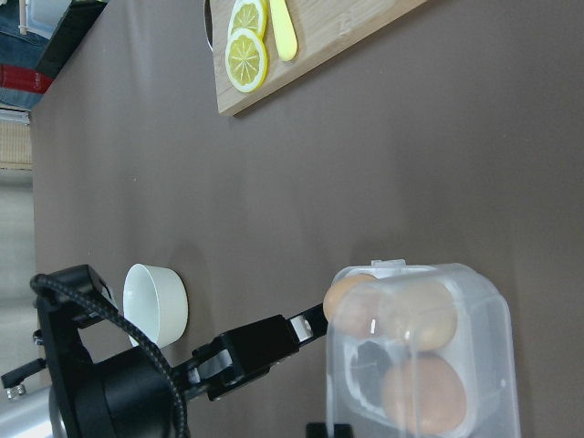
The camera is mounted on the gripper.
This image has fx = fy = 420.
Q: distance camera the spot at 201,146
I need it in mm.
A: Approximately 520 mm.
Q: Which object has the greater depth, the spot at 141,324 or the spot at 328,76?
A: The spot at 141,324.
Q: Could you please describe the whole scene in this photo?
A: A black robotic gripper reaches over a brownish-grey table towards a clear plastic container holding brown eggs. A small white cup sits to the left, and a wooden board with lemon slices and a yellow utensil is at the top. Some other items are partly visible beyond the table's left edge.
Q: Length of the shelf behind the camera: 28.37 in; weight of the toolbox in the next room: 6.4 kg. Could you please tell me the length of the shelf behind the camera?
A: 28.37 in
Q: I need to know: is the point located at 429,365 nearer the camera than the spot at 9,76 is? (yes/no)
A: Yes.
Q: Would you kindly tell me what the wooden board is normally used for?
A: Cutting or serving food
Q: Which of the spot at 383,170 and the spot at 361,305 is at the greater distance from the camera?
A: The spot at 383,170.
